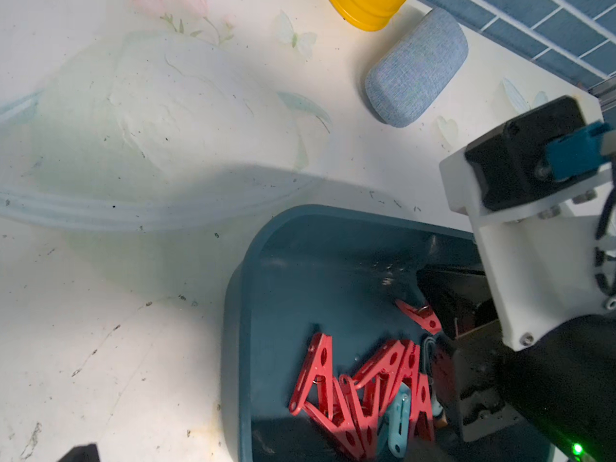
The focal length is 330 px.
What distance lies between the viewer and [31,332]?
0.152m

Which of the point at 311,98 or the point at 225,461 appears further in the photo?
the point at 311,98

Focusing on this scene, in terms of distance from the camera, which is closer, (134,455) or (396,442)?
(134,455)

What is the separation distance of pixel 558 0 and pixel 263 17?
432mm

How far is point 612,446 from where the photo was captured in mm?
123

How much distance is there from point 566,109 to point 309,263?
0.530ft

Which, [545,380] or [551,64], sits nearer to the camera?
[545,380]

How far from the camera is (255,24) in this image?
294 mm

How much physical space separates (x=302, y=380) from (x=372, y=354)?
0.071m

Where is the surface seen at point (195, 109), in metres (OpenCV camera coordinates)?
(-0.086, -0.084, 0.241)

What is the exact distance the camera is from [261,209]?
0.819 ft

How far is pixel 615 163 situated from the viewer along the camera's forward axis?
126 millimetres

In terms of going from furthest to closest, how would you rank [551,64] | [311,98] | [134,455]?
[551,64] > [311,98] > [134,455]

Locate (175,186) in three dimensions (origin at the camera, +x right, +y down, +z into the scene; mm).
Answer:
(-93, -28, 217)

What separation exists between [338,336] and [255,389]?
76mm

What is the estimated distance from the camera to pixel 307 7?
0.333m

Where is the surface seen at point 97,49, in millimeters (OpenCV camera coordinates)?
(-145, -116, 213)

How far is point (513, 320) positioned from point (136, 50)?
0.270 meters

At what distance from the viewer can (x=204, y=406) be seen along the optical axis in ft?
0.627

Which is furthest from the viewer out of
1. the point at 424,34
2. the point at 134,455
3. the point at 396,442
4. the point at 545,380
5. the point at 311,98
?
the point at 424,34

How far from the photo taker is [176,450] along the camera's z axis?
0.176m

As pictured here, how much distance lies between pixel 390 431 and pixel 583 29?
61.2cm

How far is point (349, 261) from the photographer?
0.271 metres
